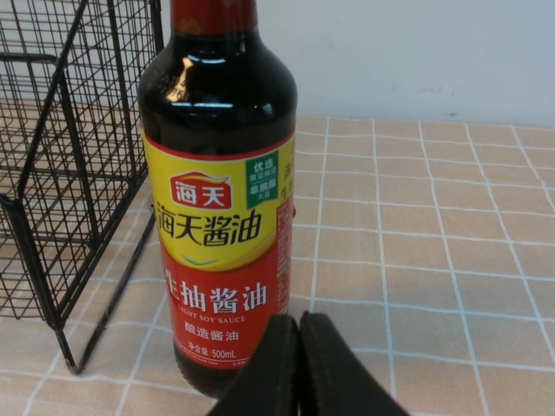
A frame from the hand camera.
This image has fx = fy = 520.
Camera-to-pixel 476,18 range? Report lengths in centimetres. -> 53.9
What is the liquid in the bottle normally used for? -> It is used to season and flavour food.
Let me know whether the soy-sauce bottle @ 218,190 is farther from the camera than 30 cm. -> no
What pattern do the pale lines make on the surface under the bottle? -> A grid of square tiles
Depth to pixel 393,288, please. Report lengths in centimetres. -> 37.6
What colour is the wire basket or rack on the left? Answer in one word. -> Black
